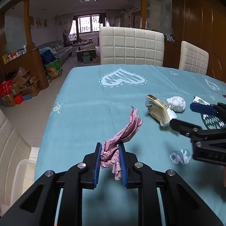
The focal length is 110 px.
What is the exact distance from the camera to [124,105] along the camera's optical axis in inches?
10.08

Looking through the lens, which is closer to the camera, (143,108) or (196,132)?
(196,132)

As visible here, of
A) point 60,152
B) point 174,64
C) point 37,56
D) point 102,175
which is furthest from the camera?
point 174,64

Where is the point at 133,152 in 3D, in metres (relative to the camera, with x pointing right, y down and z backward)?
(0.036, 0.066, -0.169)

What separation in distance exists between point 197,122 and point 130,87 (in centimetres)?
22.2

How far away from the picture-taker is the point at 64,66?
2752 mm

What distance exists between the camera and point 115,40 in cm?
48.6

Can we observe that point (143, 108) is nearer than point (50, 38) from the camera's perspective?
Yes

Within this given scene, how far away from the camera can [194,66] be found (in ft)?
2.13

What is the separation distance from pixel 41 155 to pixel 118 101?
212 mm

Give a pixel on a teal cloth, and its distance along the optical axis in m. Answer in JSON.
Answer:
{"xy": [92, 108], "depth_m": 0.248}

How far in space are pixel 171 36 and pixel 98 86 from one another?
224.7 centimetres

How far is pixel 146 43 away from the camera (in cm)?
51.5

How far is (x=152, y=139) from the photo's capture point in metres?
0.19

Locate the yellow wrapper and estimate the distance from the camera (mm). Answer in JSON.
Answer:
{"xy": [159, 109], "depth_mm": 201}

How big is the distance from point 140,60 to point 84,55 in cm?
266.4

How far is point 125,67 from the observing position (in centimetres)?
44.0

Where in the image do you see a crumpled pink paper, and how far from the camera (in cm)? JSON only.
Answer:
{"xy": [122, 133], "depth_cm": 10.8}

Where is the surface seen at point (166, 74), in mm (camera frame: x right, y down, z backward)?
(241, -176, -421)

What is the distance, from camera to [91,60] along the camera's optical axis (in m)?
2.82
